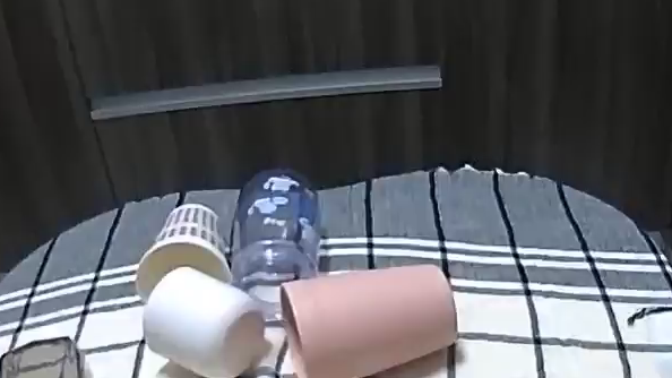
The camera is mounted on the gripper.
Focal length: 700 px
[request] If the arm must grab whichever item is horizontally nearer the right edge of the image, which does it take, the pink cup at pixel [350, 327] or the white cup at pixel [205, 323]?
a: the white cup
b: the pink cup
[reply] b
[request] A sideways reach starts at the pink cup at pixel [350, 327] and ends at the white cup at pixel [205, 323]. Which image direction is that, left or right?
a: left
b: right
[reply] a
